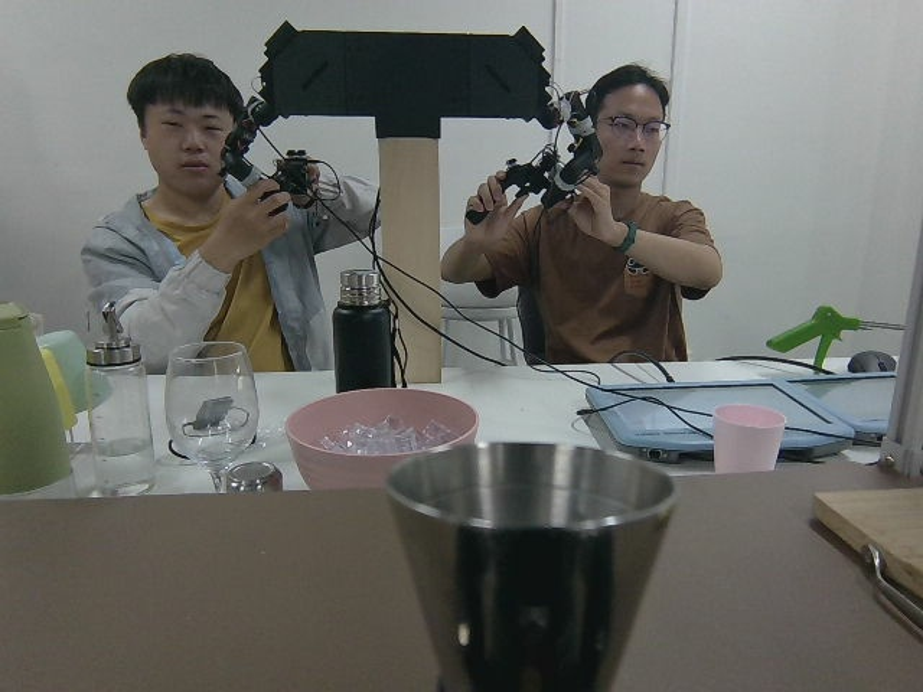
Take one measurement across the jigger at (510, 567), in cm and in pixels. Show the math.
Physical size ≈ 7.5 cm
Endpoints: (411, 567), (651, 567)
Size in pixels = 651 - 411 = 240 px
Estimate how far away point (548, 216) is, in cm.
158.9
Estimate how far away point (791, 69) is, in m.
2.434
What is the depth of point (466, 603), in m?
0.196
